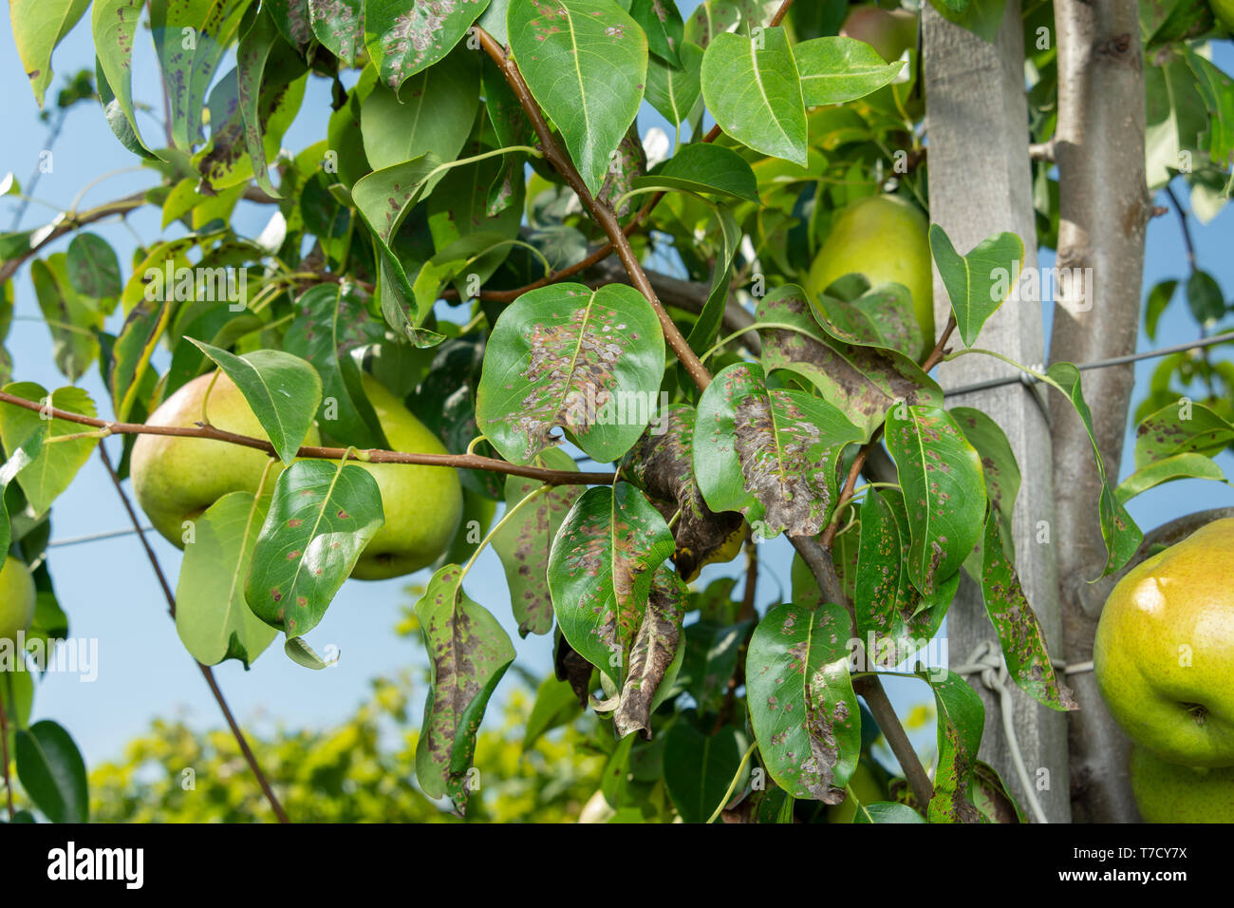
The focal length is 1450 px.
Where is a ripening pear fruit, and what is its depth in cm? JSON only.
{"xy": [197, 461], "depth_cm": 52.3}
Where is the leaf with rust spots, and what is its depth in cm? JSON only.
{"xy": [456, 683], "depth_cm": 45.3}
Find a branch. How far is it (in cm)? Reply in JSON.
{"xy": [202, 669], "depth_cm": 61.2}
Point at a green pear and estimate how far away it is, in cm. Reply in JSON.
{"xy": [408, 496], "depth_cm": 53.8}
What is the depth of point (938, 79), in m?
0.58
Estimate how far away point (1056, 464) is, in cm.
56.8
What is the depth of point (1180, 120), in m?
0.69
